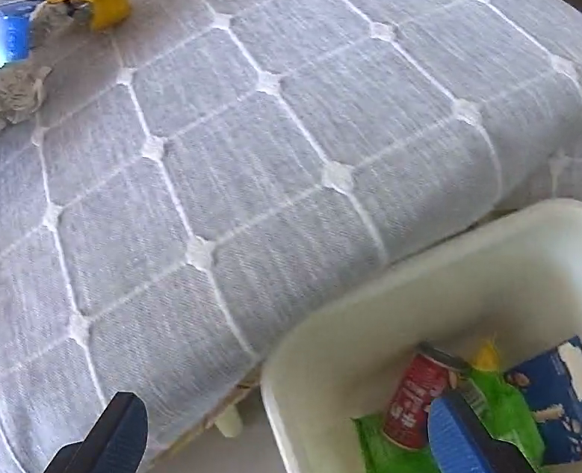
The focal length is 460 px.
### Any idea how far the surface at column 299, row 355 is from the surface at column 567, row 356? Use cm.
19.7 centimetres

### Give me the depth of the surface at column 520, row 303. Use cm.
31.9 centimetres

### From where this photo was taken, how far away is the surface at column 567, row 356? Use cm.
27.5 centimetres

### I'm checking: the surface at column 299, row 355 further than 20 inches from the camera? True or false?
false

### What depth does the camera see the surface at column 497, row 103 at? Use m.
0.202 metres

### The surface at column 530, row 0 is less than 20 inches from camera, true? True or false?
true

